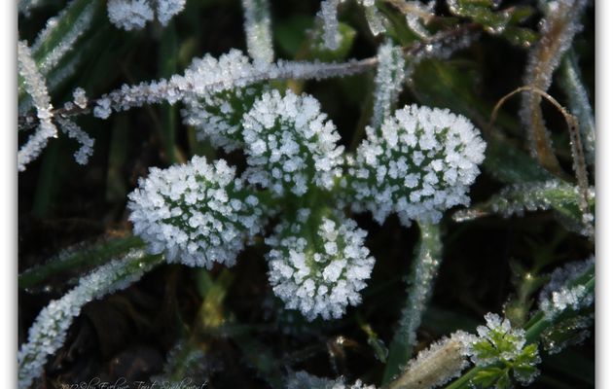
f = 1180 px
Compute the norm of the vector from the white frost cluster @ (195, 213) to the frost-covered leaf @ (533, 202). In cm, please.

~2.7 cm

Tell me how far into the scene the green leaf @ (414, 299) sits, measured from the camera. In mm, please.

~91 mm

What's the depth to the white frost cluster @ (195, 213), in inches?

~3.2 in

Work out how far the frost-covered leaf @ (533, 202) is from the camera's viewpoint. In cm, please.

~9.2 cm

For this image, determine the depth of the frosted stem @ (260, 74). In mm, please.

~87 mm

